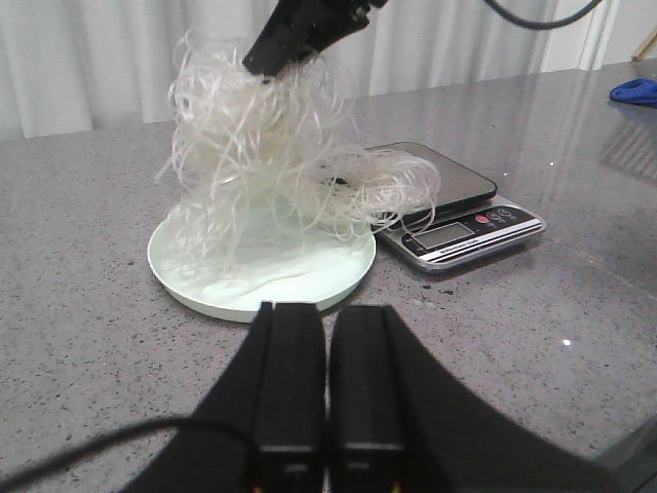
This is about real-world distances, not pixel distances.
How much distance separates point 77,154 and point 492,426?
25.30 inches

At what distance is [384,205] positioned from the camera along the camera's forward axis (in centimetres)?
42.5

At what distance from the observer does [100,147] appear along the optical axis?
2.094 feet

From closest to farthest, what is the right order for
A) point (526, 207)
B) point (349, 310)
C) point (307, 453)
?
point (307, 453)
point (349, 310)
point (526, 207)

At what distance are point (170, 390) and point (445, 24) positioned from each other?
2.684ft

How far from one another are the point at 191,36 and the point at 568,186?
0.540 metres

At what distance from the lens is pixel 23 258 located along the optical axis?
41.9 cm

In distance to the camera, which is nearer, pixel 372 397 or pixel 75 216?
pixel 372 397

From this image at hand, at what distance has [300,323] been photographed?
0.104 meters

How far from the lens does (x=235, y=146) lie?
351 mm

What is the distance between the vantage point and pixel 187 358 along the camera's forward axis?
32.7 cm

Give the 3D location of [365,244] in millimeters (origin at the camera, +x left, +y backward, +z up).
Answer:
(-31, -424, -18)

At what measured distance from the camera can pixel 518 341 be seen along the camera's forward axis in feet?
1.150

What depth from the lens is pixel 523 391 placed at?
1.021ft

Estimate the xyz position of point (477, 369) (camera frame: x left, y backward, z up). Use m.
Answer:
(-0.096, -0.326, -0.094)

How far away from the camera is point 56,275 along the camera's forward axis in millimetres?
400

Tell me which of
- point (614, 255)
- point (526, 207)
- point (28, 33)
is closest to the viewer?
point (614, 255)

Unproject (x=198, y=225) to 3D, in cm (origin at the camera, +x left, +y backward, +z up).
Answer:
(10.4, -40.0, -0.1)

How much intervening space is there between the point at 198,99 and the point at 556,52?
0.985 meters

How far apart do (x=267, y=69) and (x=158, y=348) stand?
200mm

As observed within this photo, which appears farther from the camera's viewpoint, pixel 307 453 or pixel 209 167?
pixel 209 167

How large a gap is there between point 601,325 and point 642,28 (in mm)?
1124

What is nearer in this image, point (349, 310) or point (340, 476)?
point (340, 476)
